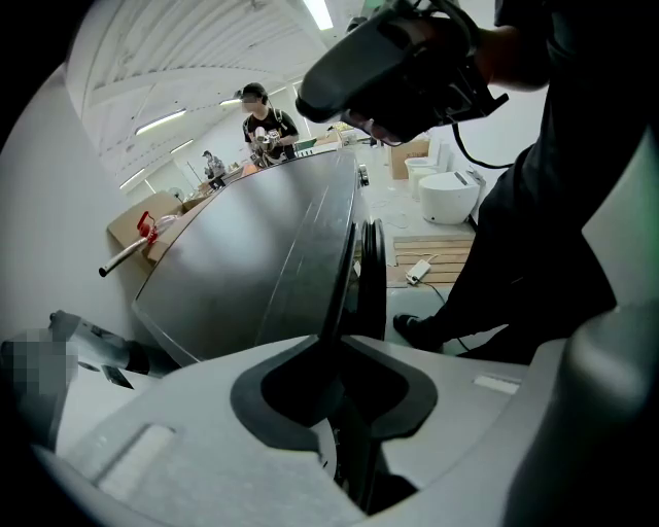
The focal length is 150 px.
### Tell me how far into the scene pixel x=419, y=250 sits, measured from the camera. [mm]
Somewhere near 1378 mm.

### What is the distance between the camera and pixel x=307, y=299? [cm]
That's 14.0 cm.

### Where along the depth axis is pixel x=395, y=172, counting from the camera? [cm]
Roughly 234.8 cm.

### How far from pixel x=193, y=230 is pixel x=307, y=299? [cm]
Just about 45.3 cm.

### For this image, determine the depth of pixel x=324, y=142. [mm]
Around 3912 mm.

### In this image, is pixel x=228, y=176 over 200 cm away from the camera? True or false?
True.

